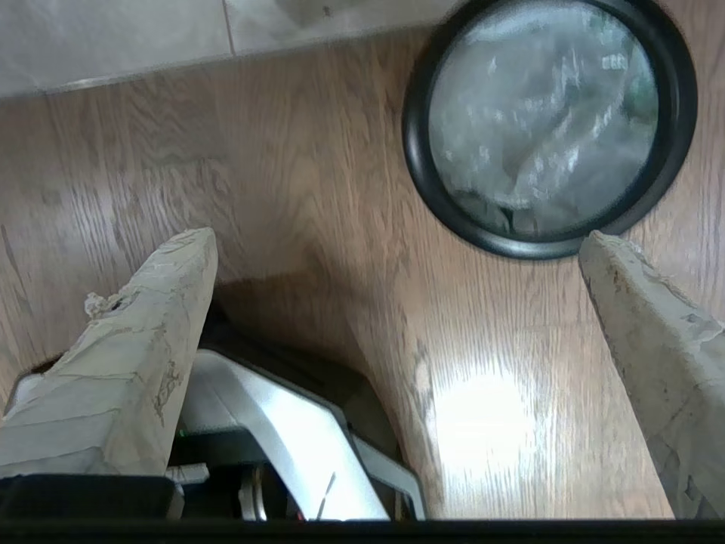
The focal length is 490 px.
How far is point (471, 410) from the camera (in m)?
0.78
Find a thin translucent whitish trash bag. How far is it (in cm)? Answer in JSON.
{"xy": [544, 93], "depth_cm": 35.8}
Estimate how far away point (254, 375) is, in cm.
52.7
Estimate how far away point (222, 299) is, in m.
0.78
